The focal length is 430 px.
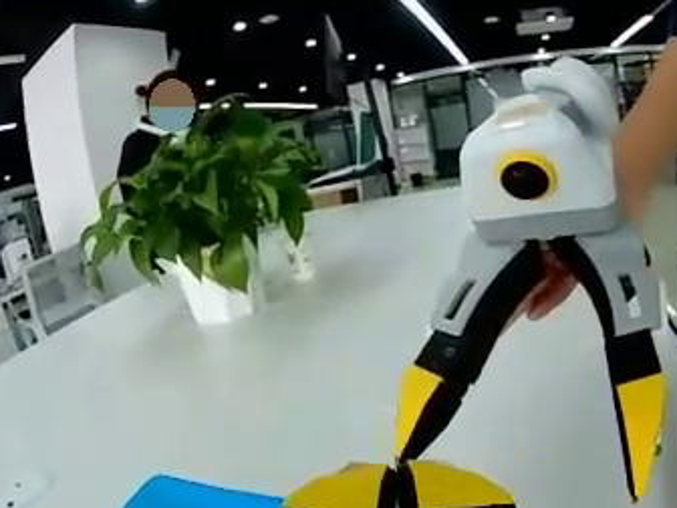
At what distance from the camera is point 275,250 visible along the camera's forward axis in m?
1.155

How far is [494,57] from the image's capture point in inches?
205.23

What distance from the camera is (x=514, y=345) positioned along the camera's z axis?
388 millimetres

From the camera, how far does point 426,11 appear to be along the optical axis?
4312 millimetres

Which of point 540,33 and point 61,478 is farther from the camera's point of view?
point 540,33

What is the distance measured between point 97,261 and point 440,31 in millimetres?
5373

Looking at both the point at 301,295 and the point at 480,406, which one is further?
the point at 301,295

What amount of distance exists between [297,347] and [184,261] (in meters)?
0.198

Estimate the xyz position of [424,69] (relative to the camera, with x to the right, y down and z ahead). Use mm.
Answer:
(1143, -2614, 5520)

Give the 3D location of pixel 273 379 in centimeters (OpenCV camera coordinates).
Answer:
(-7.3, 13.4, 44.1)

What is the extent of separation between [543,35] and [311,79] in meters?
3.315

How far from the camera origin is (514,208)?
188 mm

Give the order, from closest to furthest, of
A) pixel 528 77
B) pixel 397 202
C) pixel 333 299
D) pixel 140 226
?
pixel 528 77
pixel 140 226
pixel 333 299
pixel 397 202

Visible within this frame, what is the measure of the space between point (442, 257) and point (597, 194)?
58.5 cm

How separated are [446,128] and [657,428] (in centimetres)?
580.6

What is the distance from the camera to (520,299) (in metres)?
0.211

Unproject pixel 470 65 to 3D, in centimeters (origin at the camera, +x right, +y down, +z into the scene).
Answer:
(171.8, -258.2, 517.4)

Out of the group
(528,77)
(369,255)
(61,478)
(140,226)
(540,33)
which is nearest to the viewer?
(528,77)

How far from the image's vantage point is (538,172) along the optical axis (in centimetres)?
16.7

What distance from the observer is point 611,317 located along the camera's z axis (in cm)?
15.5

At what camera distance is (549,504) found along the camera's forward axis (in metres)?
0.194

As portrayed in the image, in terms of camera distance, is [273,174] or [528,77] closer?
[528,77]

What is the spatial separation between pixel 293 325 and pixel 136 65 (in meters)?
3.478
